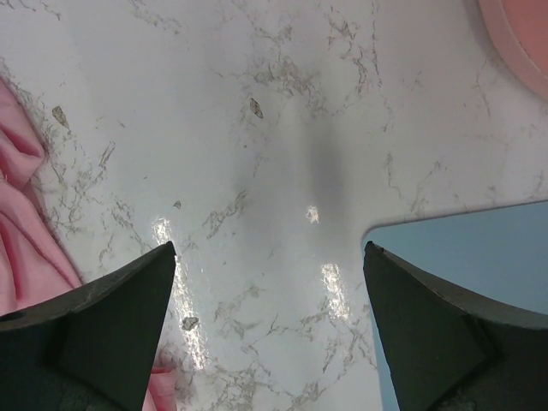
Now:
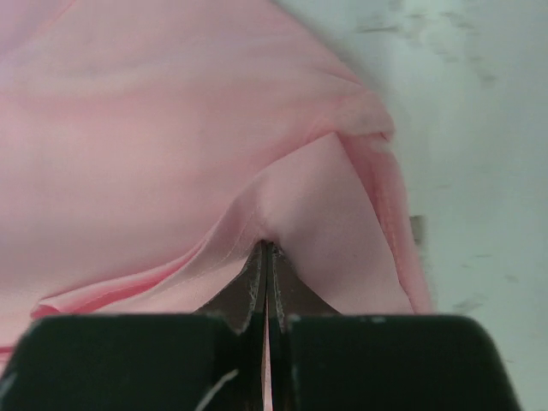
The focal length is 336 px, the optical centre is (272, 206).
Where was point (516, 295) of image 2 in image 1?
[133, 134]
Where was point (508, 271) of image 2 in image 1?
[122, 122]
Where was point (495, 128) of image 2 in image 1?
[78, 42]
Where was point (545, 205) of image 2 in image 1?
[122, 76]
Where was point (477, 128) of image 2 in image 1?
[69, 45]
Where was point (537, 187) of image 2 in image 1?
[113, 67]
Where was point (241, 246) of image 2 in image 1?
out of view
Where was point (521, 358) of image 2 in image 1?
[153, 172]
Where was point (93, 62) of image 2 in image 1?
out of view
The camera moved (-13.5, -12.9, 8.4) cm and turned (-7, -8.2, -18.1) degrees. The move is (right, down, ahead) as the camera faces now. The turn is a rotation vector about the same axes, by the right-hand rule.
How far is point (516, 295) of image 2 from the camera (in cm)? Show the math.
Same point in image 1: (133, 134)
Lens distortion: small
Corrected for the turn = (133, 134) rotated by (7, 8.2, 18.1) degrees = (216, 62)
Shift in x = 216 - 516 = -300 px
Pixels from centre = 216 - 272 = -56 px
Depth = (focal length * move right - pixels from centre * move ahead) / shift = (336 * (-13.5) - (-56) * 8.4) / (-300) = (-4536 - (-470.4)) / (-300) = -4065.6 / (-300) = 13.6 cm
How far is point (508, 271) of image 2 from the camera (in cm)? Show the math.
Same point in image 1: (122, 122)
Lens distortion: small
Corrected for the turn = (122, 122) rotated by (7, 8.2, 18.1) degrees = (210, 47)
Shift in x = 210 - 508 = -298 px
Pixels from centre = 210 - 272 = -62 px
Depth = (focal length * move right - pixels from centre * move ahead) / shift = (336 * (-13.5) - (-62) * 8.4) / (-298) = (-4536 - (-520.8)) / (-298) = -4015.2 / (-298) = 13.5 cm
